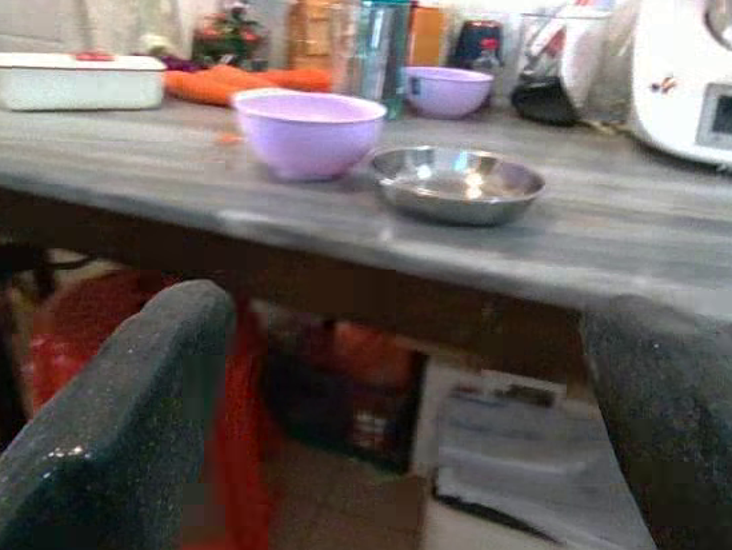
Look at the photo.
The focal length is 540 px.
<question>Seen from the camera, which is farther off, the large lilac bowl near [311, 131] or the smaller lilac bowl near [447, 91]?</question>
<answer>the smaller lilac bowl</answer>
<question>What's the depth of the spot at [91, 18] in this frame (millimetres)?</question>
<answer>approx. 1066 millimetres</answer>
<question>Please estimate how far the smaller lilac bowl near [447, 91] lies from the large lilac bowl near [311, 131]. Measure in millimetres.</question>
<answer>approx. 403 millimetres</answer>
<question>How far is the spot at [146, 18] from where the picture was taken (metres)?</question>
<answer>approx. 1.060 metres</answer>
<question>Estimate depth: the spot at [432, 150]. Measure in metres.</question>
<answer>approx. 0.512 metres</answer>
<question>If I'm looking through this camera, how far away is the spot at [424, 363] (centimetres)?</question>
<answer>approx. 98.9 centimetres</answer>
